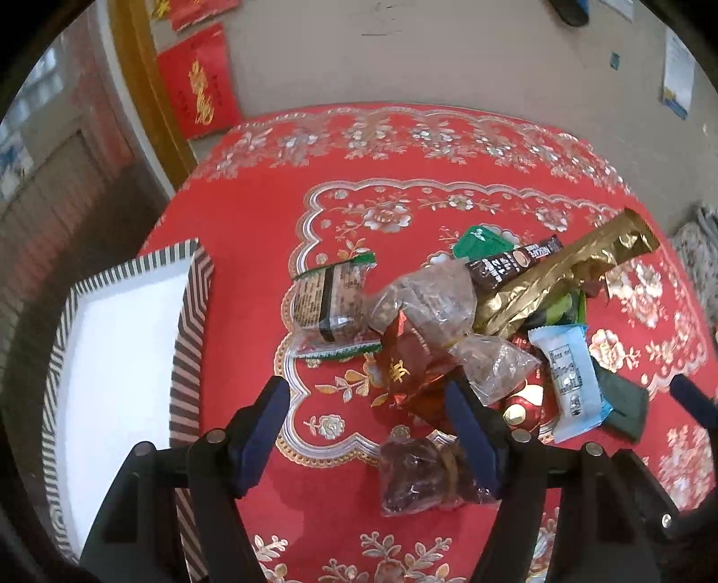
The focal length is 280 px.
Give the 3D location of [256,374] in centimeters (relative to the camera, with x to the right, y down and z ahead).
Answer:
(-7.8, 4.7, 18.1)

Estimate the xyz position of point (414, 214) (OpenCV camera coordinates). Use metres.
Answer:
(0.048, -0.092, 0.256)

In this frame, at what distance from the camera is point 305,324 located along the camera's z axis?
0.566 feet

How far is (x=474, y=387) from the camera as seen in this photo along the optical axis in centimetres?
14.7

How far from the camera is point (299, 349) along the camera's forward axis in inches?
7.47

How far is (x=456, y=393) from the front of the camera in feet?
0.33

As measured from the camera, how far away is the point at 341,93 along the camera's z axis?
0.43 metres

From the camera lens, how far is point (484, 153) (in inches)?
12.92

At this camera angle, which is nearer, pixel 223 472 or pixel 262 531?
pixel 223 472

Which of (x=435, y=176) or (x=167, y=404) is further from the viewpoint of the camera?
(x=435, y=176)

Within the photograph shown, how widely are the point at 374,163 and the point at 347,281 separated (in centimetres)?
20.4

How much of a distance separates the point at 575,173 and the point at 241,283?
513mm

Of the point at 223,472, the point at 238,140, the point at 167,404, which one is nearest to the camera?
the point at 223,472

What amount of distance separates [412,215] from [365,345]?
0.490 ft

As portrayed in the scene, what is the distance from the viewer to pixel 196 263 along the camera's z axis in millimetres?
192

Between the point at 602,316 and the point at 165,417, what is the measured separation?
393 mm

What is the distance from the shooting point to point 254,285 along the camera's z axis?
0.22 metres

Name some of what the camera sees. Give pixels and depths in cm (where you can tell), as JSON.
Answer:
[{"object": "light blue wrapped bar", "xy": [570, 376], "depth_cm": 14.4}, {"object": "red foil packet", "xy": [403, 372], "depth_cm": 14.2}, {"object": "dark green packet", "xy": [623, 404]}, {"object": "striped-rim white tray", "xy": [121, 350]}, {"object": "long gold foil bag", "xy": [566, 273], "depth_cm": 15.0}, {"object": "red floral tablecloth", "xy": [251, 286], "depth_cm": 21.9}]
